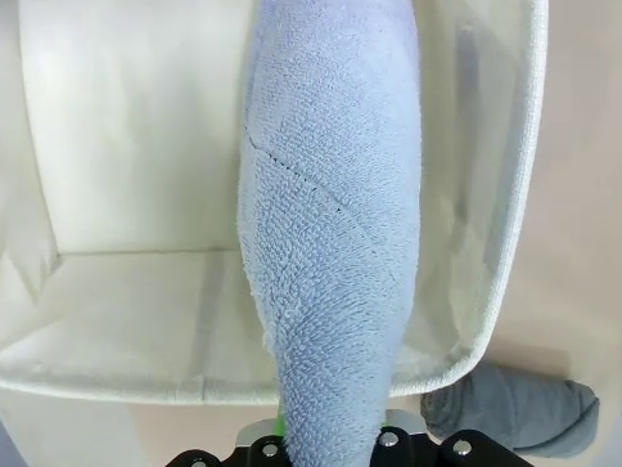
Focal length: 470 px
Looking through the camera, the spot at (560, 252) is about 362 millimetres away.
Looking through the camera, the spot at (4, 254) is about 242 millimetres away.
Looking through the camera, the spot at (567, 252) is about 362 millimetres away.
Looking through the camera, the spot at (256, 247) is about 128 millimetres away.
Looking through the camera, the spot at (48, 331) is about 235 millimetres away.
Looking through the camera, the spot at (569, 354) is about 419 millimetres away.
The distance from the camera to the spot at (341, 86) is 130 millimetres.
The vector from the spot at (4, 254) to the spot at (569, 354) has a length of 502 millimetres.
